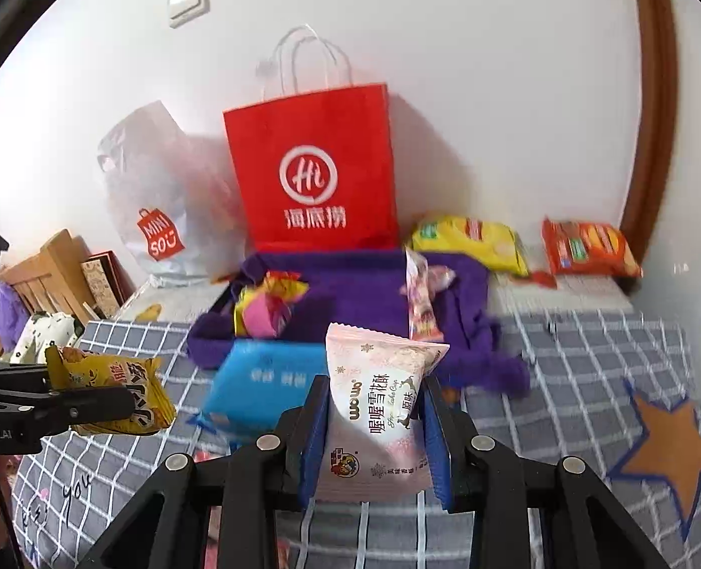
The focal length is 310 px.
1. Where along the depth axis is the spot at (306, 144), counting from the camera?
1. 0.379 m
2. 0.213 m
1
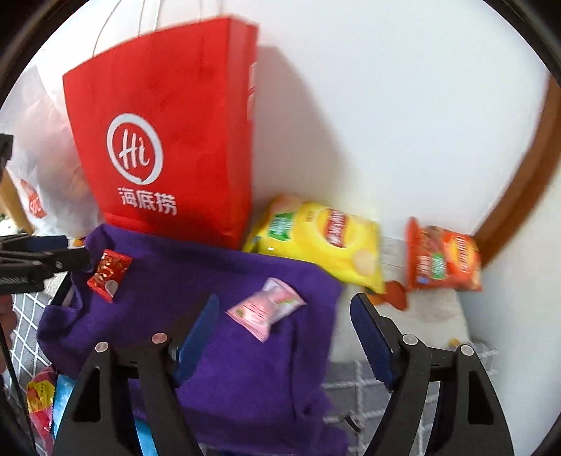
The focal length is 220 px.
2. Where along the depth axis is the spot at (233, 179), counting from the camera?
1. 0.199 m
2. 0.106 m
1
